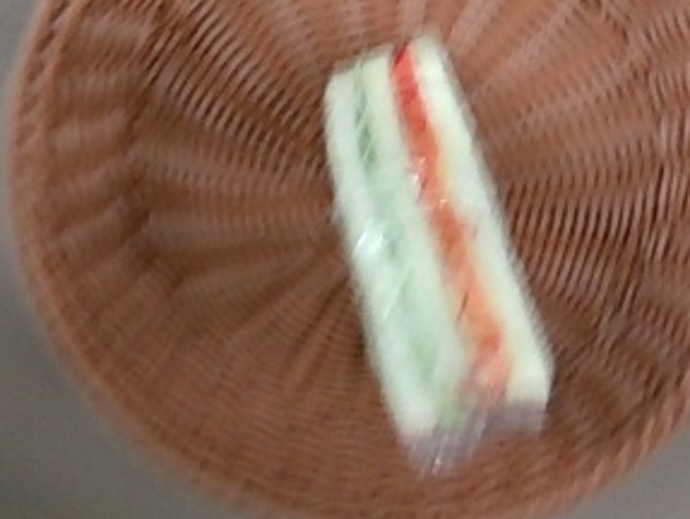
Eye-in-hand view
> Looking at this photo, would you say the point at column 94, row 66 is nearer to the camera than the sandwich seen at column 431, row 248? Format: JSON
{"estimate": false}
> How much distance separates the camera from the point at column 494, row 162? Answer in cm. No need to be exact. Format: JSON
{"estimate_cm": 38}
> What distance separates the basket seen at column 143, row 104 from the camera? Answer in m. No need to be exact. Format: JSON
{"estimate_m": 0.39}
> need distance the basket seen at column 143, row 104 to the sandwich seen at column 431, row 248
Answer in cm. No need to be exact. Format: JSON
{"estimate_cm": 15}
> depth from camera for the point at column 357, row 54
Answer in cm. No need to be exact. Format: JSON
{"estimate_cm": 37}
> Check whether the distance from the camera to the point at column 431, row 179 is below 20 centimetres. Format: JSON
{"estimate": false}
